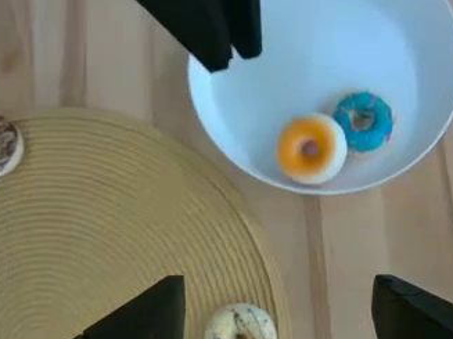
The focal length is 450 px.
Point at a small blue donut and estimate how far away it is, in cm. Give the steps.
Pixel: (363, 114)
Edges: (353, 95), (379, 145)
Size in pixels = √((379 - 353)² + (145 - 95)²) = 56 px
Actual size ≈ 4.0 cm
Distance = focal length · actual size / size in pixels = 450 · 4.0 / 56 = 32.1 cm
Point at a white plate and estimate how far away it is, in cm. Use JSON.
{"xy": [360, 31], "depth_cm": 34.3}
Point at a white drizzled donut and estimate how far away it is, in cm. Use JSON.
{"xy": [240, 334], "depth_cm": 30.6}
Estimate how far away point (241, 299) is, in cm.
32.5
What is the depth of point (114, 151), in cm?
34.9
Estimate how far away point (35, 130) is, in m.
0.357
